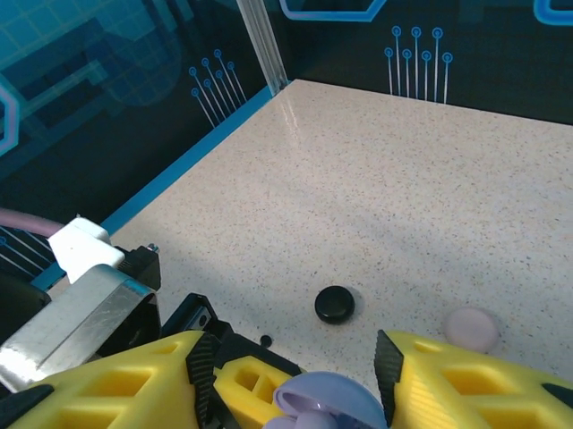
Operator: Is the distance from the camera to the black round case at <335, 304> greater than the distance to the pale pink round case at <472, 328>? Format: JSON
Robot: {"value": true}
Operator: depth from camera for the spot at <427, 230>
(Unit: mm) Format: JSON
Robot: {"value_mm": 473}
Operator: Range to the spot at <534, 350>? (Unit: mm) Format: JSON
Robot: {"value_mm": 346}
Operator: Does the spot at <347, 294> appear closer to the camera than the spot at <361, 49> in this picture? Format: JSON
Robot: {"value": true}
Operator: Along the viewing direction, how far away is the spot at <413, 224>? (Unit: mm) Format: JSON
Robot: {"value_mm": 486}
